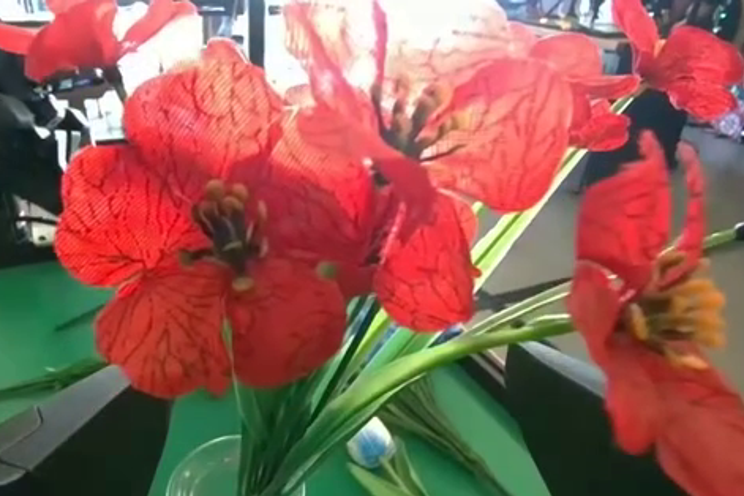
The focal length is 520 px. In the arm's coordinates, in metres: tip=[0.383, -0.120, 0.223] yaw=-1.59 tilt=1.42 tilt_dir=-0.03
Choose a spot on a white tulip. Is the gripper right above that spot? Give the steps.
White tulip: at (373, 444)
Going straight down, the gripper lands: below the image
Offset right in the image ~ 0.044 m
Offset up in the image ~ 0.159 m
Image right, in the arm's axes = (cos(yaw), sin(yaw)) = (cos(-1.59), sin(-1.59)) = (-0.019, -1.000)
Image up, in the arm's axes = (-sin(yaw), cos(yaw)) = (1.000, -0.019)
Move = offset right * image right + offset up * image up = 0.044 * (-0.019, -1.000) + 0.159 * (1.000, -0.019) = (0.158, -0.047) m
New position = tip + move = (0.383, -0.120) + (0.158, -0.047) = (0.541, -0.167) m
Distance to move = sqrt(0.158**2 + (-0.047)**2) = 0.165 m
Lined up (within 0.02 m)? 0.165 >= 0.02, so no
